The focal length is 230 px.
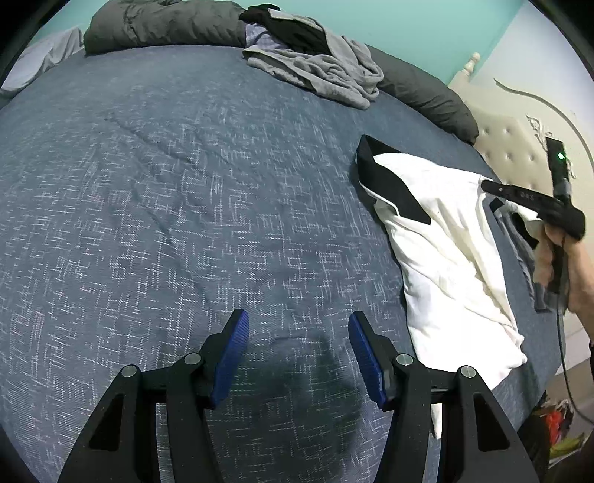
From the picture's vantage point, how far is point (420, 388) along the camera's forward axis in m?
0.061

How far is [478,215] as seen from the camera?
0.711 ft

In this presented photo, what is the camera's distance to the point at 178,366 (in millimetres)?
71

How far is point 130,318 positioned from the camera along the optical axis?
0.402 ft

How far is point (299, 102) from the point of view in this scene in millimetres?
393

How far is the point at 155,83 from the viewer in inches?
10.96

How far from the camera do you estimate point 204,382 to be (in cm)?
6.8

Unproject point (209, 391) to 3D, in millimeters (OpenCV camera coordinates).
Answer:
(-32, 51, 65)

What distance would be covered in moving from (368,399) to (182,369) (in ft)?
0.506

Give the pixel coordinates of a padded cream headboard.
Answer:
(516,149)

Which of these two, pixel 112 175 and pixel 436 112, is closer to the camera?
pixel 112 175

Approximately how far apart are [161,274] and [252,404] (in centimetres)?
11.6

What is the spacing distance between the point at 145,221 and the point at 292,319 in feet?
0.489

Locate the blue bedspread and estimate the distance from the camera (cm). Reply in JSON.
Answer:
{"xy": [167, 208], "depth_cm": 17.6}

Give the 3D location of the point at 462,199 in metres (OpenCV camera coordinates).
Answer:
(0.205, -0.062, 0.226)

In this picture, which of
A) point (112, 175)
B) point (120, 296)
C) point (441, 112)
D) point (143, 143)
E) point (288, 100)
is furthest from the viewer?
point (441, 112)

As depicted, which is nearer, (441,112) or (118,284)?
(118,284)

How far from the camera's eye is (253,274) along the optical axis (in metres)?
0.183
